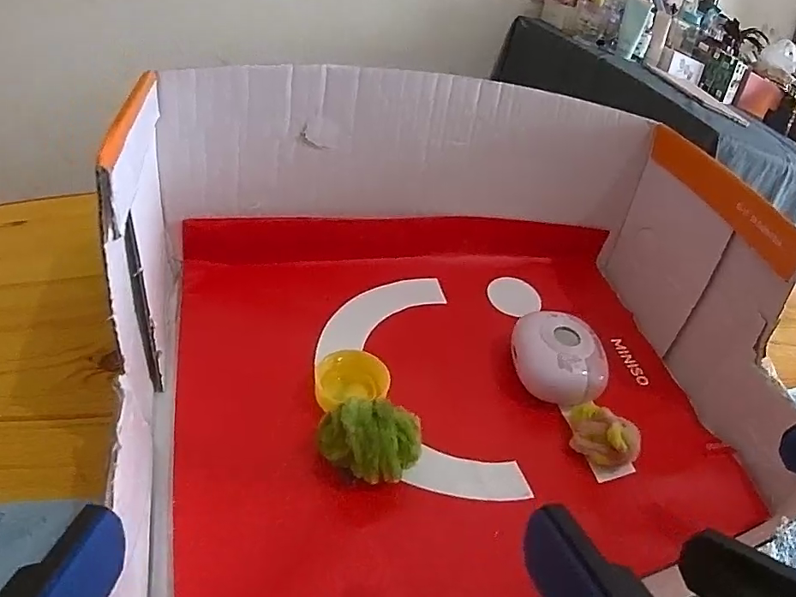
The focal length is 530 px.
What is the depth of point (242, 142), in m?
0.23
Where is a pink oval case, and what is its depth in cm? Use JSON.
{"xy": [560, 359], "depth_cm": 21.6}
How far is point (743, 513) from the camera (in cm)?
17.6
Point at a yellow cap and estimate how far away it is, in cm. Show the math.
Pixel: (353, 376)
Edges: (314, 384), (387, 368)
Span in the image = √((387 − 314)² + (384 − 368)²) = 75 px
Physical span ≈ 3.1 cm
Depth = focal length × physical span / span in the image = 530 × 3.1 / 75 = 21.9 cm
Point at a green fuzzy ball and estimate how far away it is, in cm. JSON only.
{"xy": [368, 440], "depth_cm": 17.7}
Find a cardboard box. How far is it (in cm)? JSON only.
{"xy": [409, 130], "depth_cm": 24.1}
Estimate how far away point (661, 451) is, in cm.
20.7
